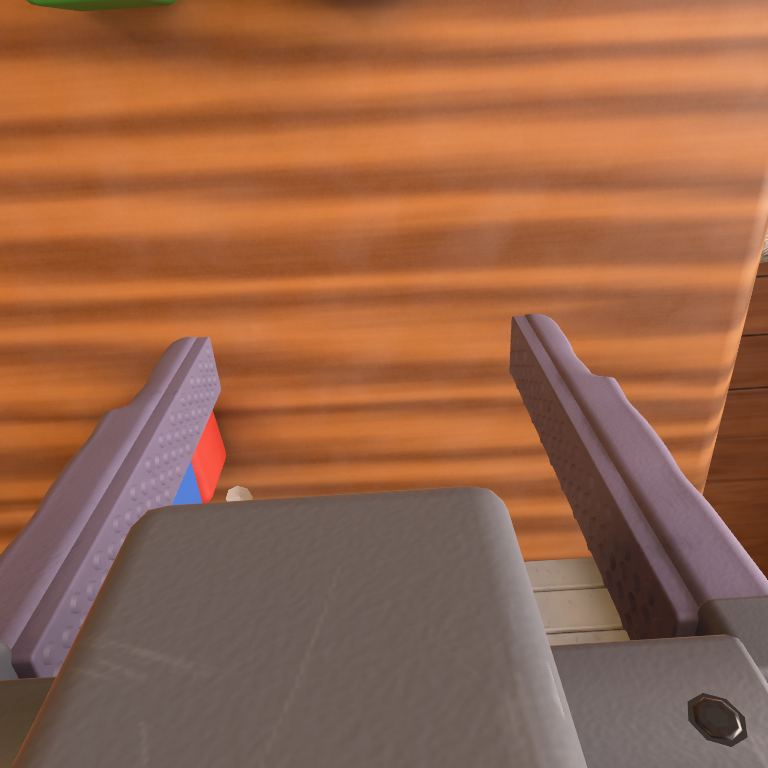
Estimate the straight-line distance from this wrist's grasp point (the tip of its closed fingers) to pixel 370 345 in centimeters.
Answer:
24.2

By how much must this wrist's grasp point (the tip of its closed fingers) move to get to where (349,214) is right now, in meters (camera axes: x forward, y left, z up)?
(0.199, 0.015, 0.094)

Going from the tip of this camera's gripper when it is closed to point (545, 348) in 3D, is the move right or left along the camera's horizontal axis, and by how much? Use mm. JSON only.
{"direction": "right", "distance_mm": 44}

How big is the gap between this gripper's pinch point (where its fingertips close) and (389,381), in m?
0.255

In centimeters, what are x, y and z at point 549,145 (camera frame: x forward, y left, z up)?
(35.1, -9.5, 13.7)

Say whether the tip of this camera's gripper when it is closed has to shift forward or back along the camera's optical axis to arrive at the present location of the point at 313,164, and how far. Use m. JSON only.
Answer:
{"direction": "forward", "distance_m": 0.185}

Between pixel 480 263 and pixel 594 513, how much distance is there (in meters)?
0.298

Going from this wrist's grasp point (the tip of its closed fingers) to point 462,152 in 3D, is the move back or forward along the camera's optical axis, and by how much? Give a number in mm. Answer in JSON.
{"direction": "forward", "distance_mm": 183}

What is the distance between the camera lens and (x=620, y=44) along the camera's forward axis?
1.073 feet

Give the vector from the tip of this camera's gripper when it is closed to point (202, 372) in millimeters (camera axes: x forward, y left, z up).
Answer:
(-13, 41, -5)

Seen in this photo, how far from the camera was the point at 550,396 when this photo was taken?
0.129 meters

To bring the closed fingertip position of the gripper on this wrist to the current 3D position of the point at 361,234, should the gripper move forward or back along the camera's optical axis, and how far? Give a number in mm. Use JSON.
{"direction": "forward", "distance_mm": 205}

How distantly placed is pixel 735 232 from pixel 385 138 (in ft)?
0.736

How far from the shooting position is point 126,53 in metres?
0.324

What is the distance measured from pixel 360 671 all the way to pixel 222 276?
1.220 feet

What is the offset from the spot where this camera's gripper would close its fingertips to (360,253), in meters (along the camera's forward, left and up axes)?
(0.211, 0.009, 0.073)

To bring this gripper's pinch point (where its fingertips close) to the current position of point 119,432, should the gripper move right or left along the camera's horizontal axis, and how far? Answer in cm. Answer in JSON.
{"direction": "left", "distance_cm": 4.7}

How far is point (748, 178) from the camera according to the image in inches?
14.28

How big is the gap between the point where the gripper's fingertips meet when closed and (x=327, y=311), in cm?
23.4

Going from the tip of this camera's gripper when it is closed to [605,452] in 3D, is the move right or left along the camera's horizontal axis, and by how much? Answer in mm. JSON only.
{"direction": "right", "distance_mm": 45}
